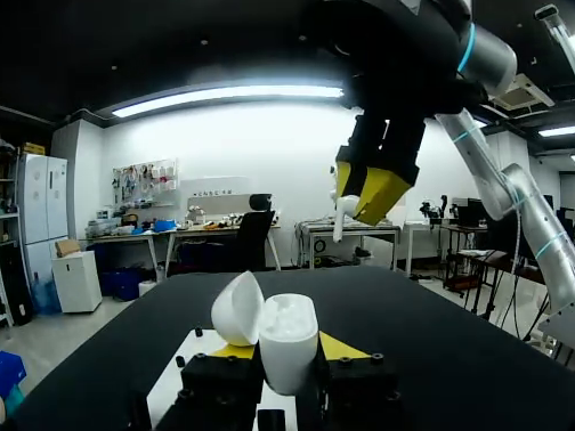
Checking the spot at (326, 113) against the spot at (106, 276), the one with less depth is the spot at (106, 276).
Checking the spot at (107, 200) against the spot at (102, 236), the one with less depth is the spot at (102, 236).
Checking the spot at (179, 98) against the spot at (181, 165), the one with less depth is the spot at (179, 98).
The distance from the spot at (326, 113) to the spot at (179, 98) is 2.0 meters.
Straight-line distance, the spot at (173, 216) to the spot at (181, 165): 0.7 meters.
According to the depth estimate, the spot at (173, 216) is 3.0 meters from the camera.
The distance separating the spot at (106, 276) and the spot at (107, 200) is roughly 1.4 meters.
